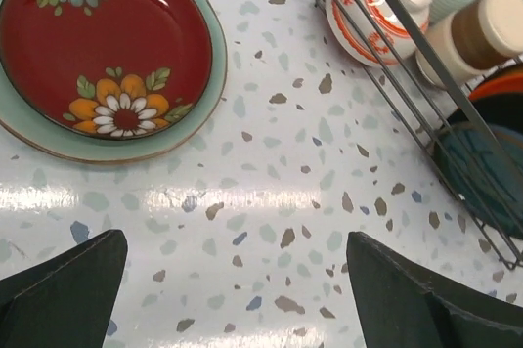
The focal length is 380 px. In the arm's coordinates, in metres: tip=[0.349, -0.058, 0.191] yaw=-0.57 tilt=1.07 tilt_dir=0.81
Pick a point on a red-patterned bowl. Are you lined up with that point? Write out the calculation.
Red-patterned bowl: pixel (368, 1)
Going straight down, the gripper lands at: (172, 243)
Gap right in the image ≈ 0.157 m
Gap up in the image ≈ 0.218 m
Image right, in the arm's axes = (cos(yaw), sin(yaw)) = (cos(-0.57), sin(-0.57)) = (0.842, -0.540)
Image up, in the arm's axes = (-sin(yaw), cos(yaw)) = (0.540, 0.842)
Move = gap right × image right + gap up × image up = 0.157 × (0.842, -0.540) + 0.218 × (0.540, 0.842) = (0.250, 0.099) m
Target = tip + move = (0.349, -0.058) + (0.250, 0.099) = (0.599, 0.041) m
Distance to move = √(0.250² + 0.099²) = 0.269 m
Lined up (within 0.02 m)? 0.269 ≥ 0.02, so no
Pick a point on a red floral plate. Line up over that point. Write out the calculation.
Red floral plate: pixel (104, 40)
Going straight down, the gripper lands at: (172, 243)
Gap right in the image ≈ -0.065 m
Gap up in the image ≈ 0.160 m
Image right, in the arm's axes = (cos(yaw), sin(yaw)) = (cos(-0.57), sin(-0.57)) = (0.842, -0.540)
Image up, in the arm's axes = (-sin(yaw), cos(yaw)) = (0.540, 0.842)
Move = gap right × image right + gap up × image up = -0.065 × (0.842, -0.540) + 0.160 × (0.540, 0.842) = (0.032, 0.170) m
Target = tip + move = (0.349, -0.058) + (0.032, 0.170) = (0.381, 0.112) m
Distance to move = √(0.032² + 0.170²) = 0.173 m
Lined up before moving (within 0.02 m)? 0.173 ≥ 0.02, so no
